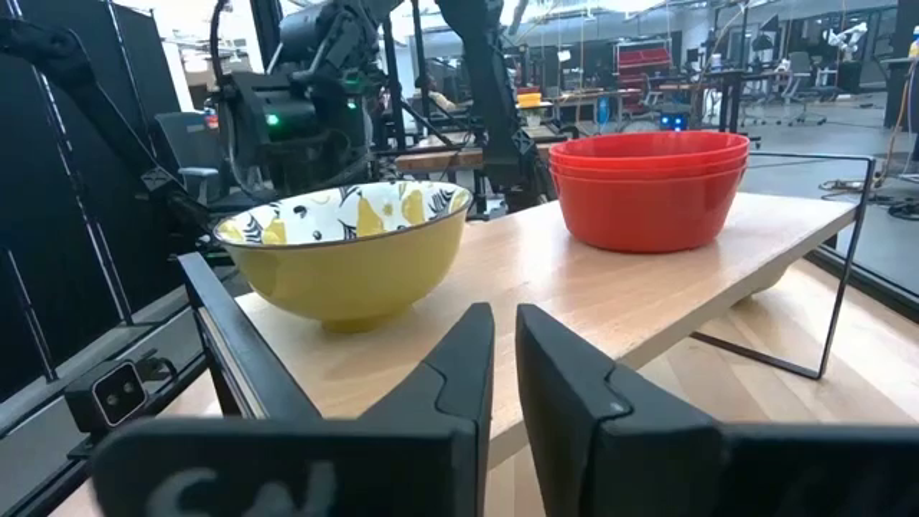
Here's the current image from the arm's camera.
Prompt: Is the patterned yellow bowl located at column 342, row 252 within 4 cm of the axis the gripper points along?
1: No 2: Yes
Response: 1

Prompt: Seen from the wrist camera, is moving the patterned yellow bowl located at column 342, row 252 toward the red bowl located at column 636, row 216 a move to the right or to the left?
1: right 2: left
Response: 1

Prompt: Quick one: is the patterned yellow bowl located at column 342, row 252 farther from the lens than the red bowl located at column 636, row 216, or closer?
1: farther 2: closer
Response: 2

